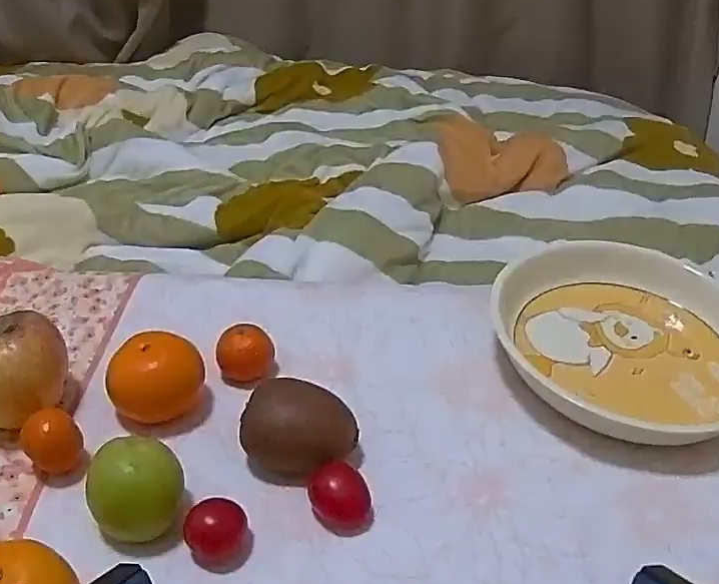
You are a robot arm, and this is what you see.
- Less than 0.7 metres between the lens and the point at [414, 340]? (Y/N)
- Y
- Which is more close to camera, the point at [681, 555] or the point at [604, 309]? Use a full sentence.
- From the camera's viewpoint, the closer of the point at [681, 555] and the point at [604, 309] is the point at [681, 555].
- Who's closer to the camera, the point at [6, 408] or the point at [339, 68]? Use a full sentence.
- From the camera's viewpoint, the closer of the point at [6, 408] and the point at [339, 68] is the point at [6, 408].
- Taking 0.5 metres as the threshold, is the point at [679, 520] beyond it from the camera? (Y/N)
- N
- From this vantage point, how far off is the point at [183, 528]? Use a full sentence.
- Relative to the camera, the point at [183, 528] sits at a depth of 0.37 metres.
- Length of the straight line joining the point at [183, 528] and the point at [679, 520]? Use a full sentence.
- The vector from the point at [183, 528] to the point at [679, 520] has a length of 0.27 metres.
